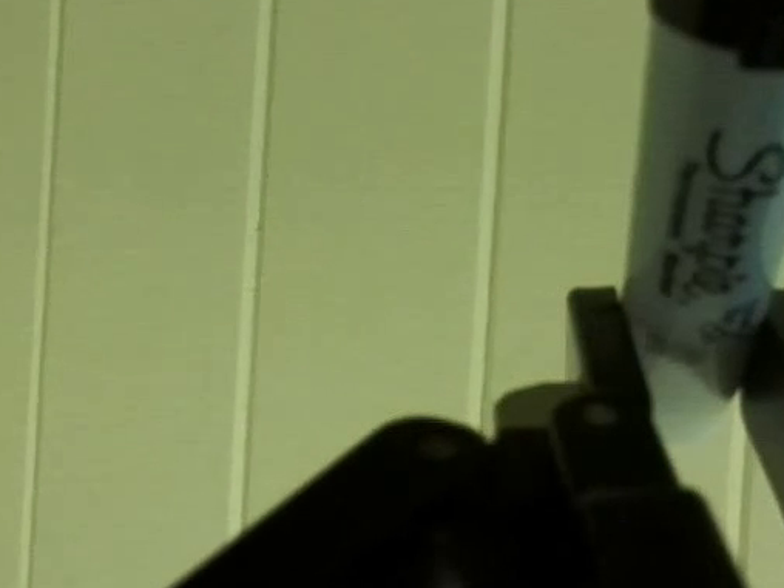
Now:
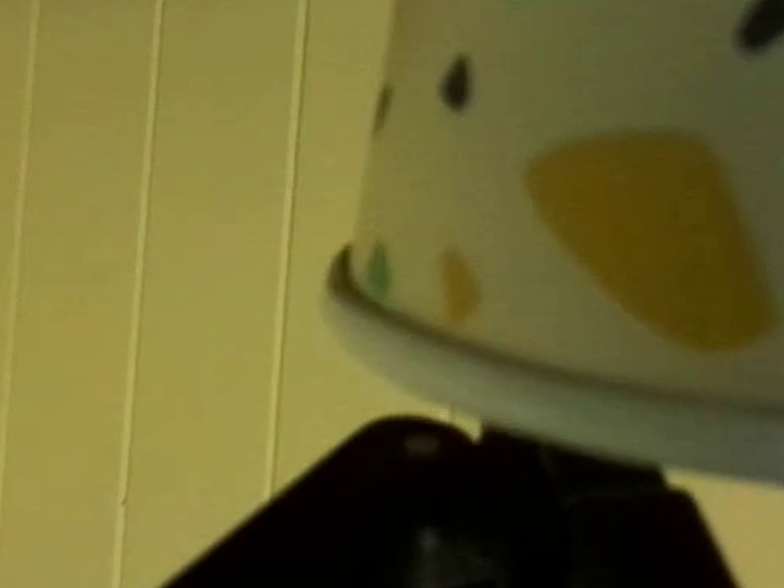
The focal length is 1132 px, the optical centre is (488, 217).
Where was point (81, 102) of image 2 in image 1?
out of view
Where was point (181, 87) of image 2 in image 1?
out of view
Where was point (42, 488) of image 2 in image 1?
out of view
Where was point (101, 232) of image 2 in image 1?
out of view
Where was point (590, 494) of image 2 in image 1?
on the gripper
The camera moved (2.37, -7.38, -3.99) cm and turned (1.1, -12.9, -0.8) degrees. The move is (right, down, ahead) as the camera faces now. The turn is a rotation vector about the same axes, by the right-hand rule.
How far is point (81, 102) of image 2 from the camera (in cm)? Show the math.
In image 1: out of view, so can't triangulate
Depth by eye ~ 53.0 cm
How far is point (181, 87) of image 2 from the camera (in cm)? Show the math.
In image 1: out of view, so can't triangulate
Depth by eye ~ 49.9 cm
